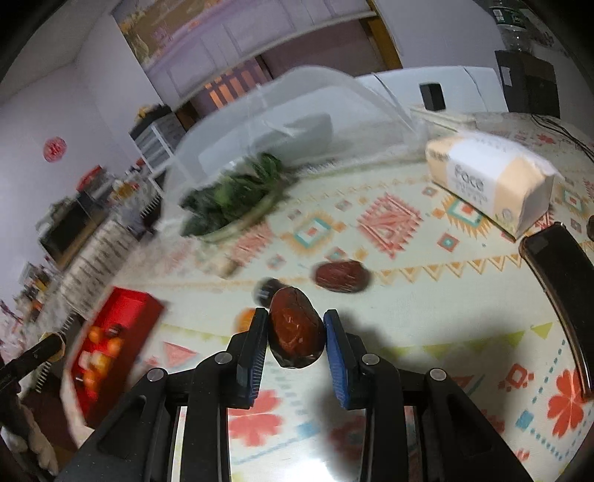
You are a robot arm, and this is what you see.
Q1. Work out whether the point at 317,375 or the point at 319,256 is the more distant one.
A1. point at 319,256

Q2. Let me know the depth of the point at 309,136. I need it in centimeters. Leave out the unit.
A2. 34.6

Q3. What distance separates the point at 172,187 from the camera? I need it in centimeters. Leave out the unit.
A3. 54.4

Q4. Please tell me whether the point at 305,298 or the point at 103,237 is farther from the camera.
A4. point at 103,237

